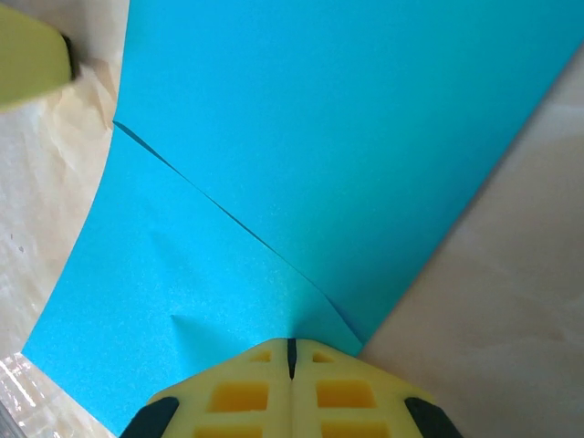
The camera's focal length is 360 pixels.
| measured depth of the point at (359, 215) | 0.07 meters |
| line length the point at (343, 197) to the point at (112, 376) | 0.13 meters |
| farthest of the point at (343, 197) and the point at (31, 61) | The point at (31, 61) |
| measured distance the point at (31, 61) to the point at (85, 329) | 0.10 meters |
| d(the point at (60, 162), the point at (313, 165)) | 0.11 meters |
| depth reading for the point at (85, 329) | 0.15 meters |
